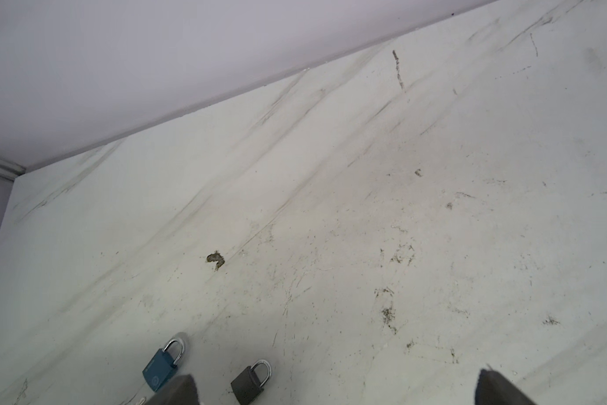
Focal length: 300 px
**Question:** In image terms, is the needed movement of the large blue padlock at [160, 369] to the left or to the right to align it with the gripper?
**Answer:** right

**Question:** Suppose the gripper slides to the right. Is it moving toward the black padlock at [248, 387]? Return a boolean.
**Answer:** false

